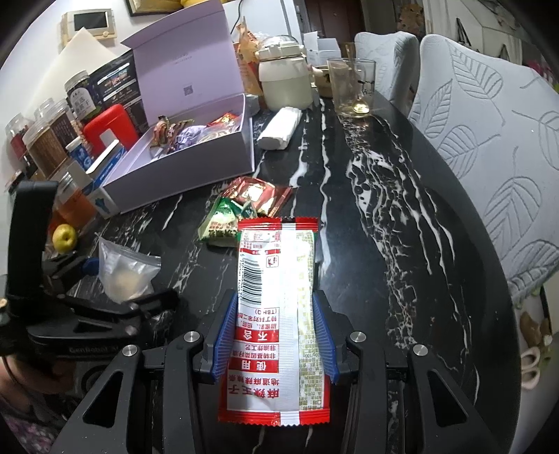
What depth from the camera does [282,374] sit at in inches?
3.73

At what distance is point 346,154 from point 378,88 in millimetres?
456

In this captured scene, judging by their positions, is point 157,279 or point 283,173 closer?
point 157,279

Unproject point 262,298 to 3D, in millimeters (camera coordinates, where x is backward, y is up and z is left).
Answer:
(-121, -34, 7)

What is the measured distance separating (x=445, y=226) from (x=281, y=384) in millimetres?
193

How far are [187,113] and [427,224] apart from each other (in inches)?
17.76

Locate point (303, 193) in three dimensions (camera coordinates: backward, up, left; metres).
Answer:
(-0.217, 0.046, -0.029)

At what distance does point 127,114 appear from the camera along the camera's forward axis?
308 mm

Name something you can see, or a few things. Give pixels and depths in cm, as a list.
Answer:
- white roll [279,127]: 28.9 cm

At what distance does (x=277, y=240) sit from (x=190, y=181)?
17.6cm

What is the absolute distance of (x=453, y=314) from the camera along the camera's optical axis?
4.41 inches

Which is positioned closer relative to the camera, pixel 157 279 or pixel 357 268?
pixel 357 268

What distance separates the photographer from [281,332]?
108 millimetres

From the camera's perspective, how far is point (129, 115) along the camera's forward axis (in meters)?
0.34

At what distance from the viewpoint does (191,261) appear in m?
0.19

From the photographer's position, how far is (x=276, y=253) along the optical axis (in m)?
0.14

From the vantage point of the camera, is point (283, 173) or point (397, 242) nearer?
point (397, 242)

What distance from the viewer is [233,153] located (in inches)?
9.28
